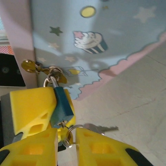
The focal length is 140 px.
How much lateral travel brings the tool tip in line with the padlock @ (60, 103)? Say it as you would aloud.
left: four millimetres
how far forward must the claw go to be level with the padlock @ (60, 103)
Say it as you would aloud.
nine millimetres
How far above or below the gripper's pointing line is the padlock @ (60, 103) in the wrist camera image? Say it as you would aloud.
up: nineteen millimetres
